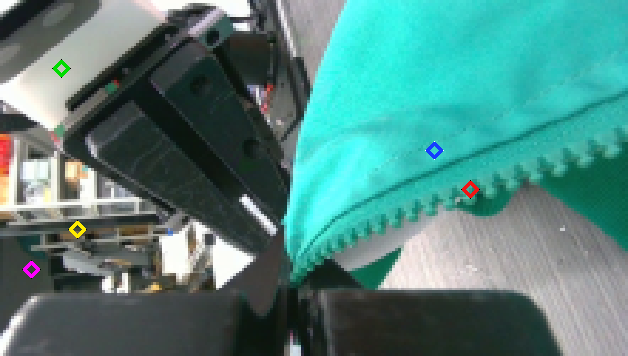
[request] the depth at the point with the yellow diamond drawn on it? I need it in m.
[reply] 3.462
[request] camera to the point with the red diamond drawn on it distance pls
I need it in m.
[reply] 0.087
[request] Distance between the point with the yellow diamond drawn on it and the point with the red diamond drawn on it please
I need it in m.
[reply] 4.162
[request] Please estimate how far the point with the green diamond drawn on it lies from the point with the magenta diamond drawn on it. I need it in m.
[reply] 4.197
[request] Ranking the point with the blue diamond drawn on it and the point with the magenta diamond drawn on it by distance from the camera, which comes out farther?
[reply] point with the magenta diamond drawn on it
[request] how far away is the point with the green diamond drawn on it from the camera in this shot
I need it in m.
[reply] 0.115
